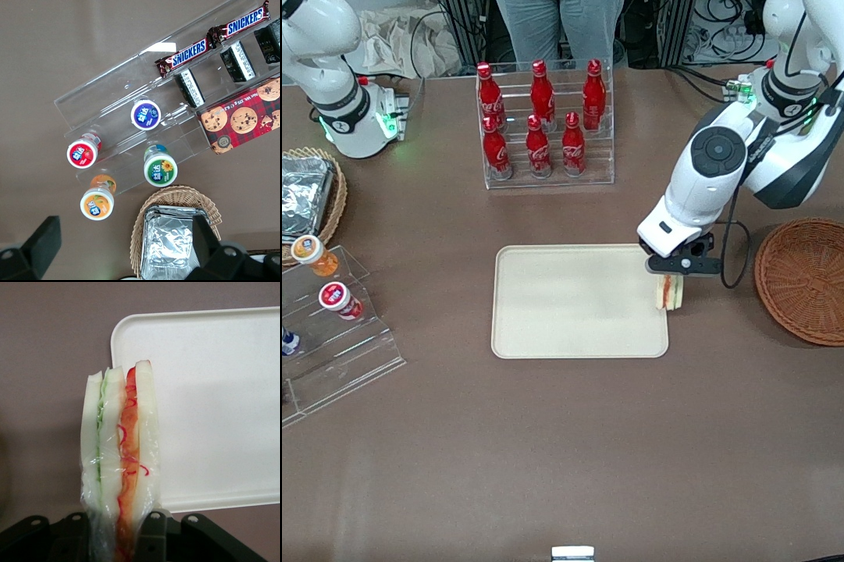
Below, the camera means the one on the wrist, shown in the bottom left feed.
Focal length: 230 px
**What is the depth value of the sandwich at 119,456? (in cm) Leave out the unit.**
14.1

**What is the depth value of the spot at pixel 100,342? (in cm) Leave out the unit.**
29.6

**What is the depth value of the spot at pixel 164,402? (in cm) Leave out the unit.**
30.6

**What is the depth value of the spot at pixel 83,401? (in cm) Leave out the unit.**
30.9

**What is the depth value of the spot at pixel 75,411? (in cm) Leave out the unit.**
31.1

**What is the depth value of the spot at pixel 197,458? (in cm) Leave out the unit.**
31.9

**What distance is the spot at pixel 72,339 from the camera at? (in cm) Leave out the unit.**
29.5

